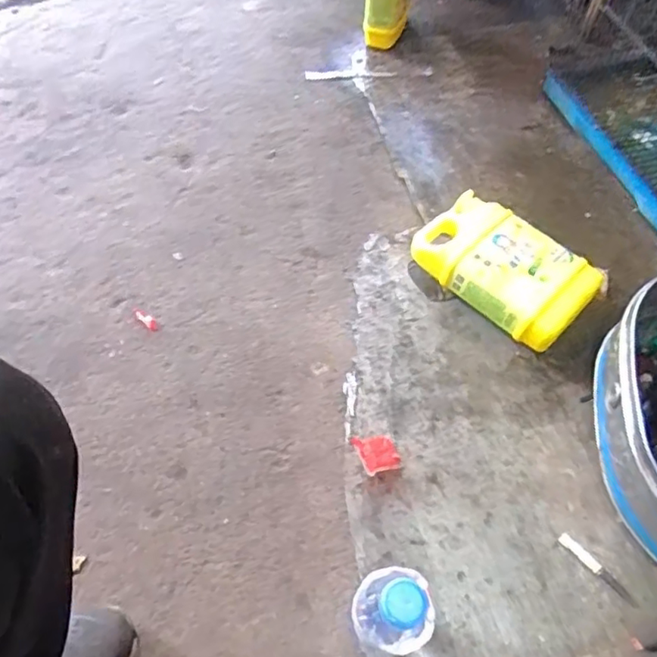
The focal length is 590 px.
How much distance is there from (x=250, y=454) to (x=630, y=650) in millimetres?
441

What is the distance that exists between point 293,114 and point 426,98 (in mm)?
234

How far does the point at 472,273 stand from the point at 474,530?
313 millimetres

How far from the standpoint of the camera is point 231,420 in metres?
0.715

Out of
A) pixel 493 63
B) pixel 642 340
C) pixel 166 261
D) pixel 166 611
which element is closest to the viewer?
pixel 166 611

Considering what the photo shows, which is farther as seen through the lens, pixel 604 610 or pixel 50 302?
pixel 50 302

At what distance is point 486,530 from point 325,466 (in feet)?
0.627

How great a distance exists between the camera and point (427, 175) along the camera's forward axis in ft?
3.089

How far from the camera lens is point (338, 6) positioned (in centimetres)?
114.6

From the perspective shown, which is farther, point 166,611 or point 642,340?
point 642,340

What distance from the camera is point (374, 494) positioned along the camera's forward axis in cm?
67.0

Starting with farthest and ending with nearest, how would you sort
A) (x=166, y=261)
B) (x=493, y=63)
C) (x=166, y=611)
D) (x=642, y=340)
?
(x=493, y=63) → (x=166, y=261) → (x=642, y=340) → (x=166, y=611)

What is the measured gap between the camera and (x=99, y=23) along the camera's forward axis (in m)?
1.148

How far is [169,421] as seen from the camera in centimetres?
71.2

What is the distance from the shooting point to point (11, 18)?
113.3 cm

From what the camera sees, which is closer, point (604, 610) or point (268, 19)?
point (604, 610)

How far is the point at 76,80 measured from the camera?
1.057 m

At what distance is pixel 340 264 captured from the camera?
840mm

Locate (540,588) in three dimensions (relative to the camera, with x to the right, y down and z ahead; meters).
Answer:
(0.223, 0.274, 0.624)

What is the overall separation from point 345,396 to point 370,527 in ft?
0.522

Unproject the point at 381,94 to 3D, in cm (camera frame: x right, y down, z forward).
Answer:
(9.3, -41.4, 104.7)

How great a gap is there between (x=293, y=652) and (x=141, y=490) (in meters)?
0.237

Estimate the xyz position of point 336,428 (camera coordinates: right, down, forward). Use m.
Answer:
(0.009, 0.119, 0.708)
